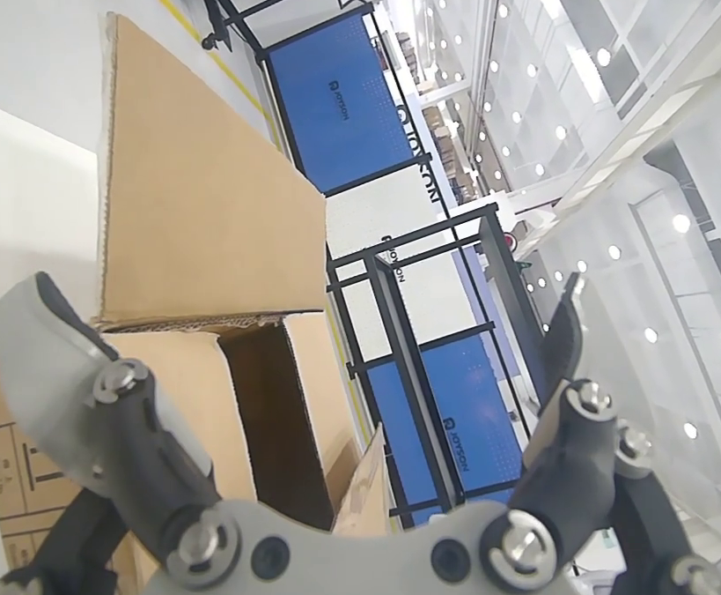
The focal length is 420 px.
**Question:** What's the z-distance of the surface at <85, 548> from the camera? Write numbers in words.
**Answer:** eight centimetres

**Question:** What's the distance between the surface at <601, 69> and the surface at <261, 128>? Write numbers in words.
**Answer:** three hundred ninety-nine centimetres

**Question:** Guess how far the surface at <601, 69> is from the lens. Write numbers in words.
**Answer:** four hundred forty-five centimetres

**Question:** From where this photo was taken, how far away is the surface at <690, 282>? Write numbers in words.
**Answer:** four hundred sixty-nine centimetres

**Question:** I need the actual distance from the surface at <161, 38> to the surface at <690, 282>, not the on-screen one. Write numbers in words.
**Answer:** five hundred sixty-two centimetres

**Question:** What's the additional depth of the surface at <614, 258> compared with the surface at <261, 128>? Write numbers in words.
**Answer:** two hundred fifty-two centimetres

